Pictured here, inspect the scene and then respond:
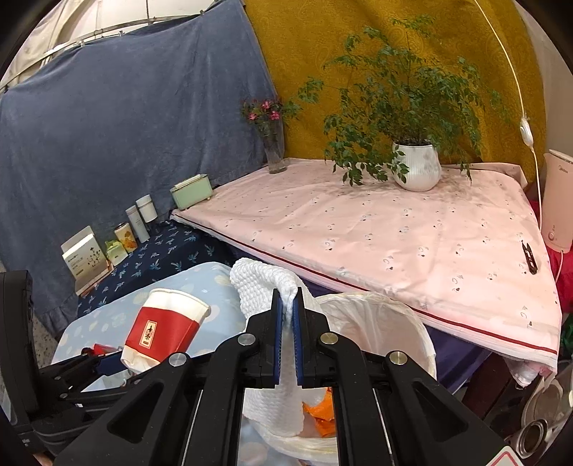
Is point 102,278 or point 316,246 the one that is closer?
point 316,246

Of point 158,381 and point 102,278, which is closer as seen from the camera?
point 158,381

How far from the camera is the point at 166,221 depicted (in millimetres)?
1049

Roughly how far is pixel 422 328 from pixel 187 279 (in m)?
0.523

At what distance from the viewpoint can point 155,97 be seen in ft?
2.568

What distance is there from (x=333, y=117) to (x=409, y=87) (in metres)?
0.235

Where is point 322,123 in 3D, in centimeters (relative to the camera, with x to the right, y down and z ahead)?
(16.4, -55.9, 95.0)

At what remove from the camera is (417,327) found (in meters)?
0.247

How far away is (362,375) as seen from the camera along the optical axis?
57 millimetres

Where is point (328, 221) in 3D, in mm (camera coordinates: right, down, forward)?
(98, -46, 527)

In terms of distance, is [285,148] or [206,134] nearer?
[206,134]

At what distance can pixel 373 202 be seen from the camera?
562 millimetres

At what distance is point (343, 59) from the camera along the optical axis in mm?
417

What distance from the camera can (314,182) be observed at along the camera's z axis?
822mm

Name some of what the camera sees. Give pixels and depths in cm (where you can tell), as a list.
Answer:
- white bag (387, 323): 31.0 cm
- white paper towel (268, 408)
- green box (190, 191): 93.1 cm
- pink-covered table (394, 229): 43.0 cm
- potted plant (415, 165): 50.5 cm

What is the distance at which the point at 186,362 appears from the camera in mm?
62

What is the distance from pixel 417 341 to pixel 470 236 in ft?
0.859

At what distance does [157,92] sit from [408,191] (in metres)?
1.188
